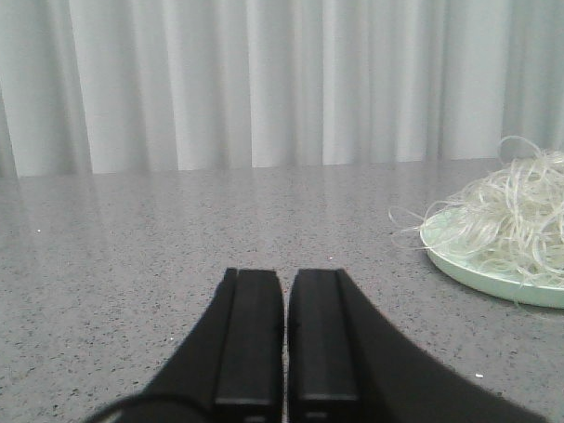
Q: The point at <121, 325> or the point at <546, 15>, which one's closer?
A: The point at <121, 325>.
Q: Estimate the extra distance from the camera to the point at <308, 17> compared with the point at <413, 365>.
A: 653 mm.
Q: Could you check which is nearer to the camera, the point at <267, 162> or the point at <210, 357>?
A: The point at <210, 357>.
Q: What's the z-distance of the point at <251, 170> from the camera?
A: 789 mm.
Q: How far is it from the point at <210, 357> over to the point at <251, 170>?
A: 717 mm.
